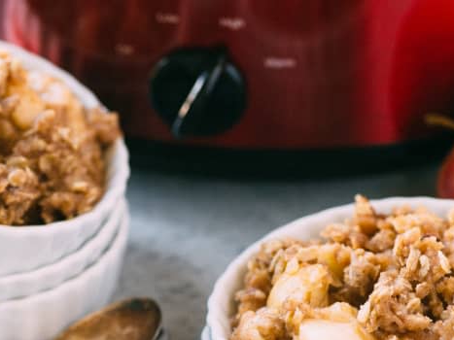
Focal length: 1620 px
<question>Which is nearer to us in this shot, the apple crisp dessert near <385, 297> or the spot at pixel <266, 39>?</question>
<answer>the apple crisp dessert near <385, 297></answer>
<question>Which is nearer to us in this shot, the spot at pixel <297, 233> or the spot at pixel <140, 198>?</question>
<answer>the spot at pixel <297, 233></answer>
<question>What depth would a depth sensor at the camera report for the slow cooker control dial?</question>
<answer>Its depth is about 0.653m.</answer>
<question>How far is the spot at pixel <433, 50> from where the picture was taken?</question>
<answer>Its depth is about 0.676m.</answer>
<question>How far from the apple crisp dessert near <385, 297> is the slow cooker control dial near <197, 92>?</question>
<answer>0.149m</answer>
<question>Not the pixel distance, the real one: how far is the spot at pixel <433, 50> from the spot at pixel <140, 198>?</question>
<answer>roughly 0.153m</answer>
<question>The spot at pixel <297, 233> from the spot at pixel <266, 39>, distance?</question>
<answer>Best guess: 0.091m.</answer>
